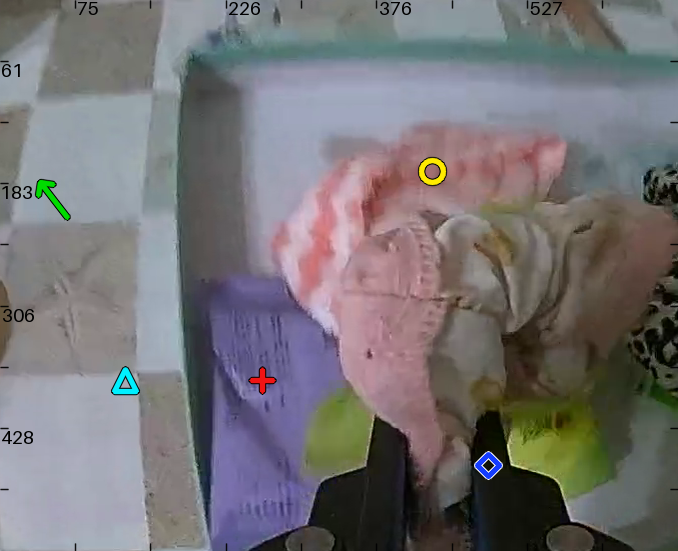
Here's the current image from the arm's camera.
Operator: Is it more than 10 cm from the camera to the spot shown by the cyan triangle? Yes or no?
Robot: yes
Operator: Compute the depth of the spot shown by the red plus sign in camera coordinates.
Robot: 20.3 cm
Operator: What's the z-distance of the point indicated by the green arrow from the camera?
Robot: 24.9 cm
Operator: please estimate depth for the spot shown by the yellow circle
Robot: 20.8 cm
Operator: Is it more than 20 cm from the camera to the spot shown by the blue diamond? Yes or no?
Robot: no
